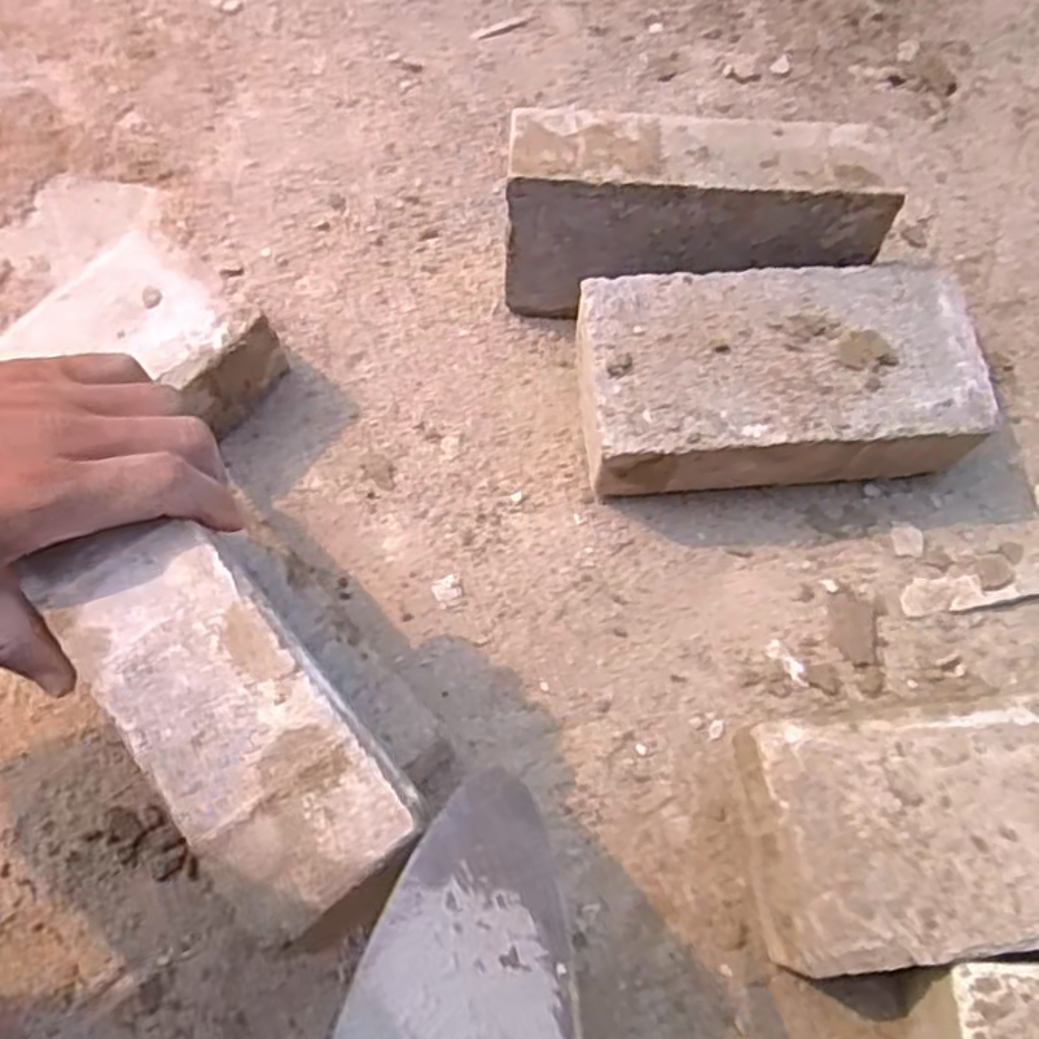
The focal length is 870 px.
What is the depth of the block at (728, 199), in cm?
51.9
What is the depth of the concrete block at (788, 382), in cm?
50.2
